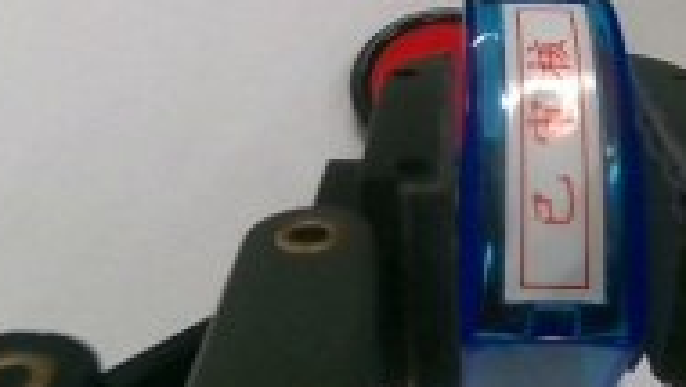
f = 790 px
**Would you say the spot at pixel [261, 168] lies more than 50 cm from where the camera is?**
no

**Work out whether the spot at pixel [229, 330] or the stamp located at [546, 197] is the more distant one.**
stamp located at [546, 197]

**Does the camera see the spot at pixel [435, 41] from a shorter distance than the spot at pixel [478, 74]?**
no

